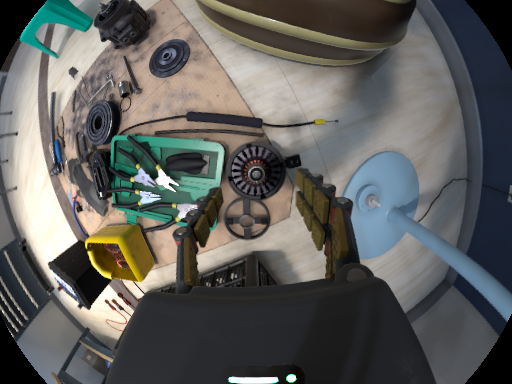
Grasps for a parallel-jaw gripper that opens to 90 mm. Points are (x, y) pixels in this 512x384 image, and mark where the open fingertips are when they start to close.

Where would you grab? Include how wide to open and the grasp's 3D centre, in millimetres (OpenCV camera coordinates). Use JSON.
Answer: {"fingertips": [[127, 103], [128, 76]], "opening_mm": 77, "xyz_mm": [-315, -251, 282]}

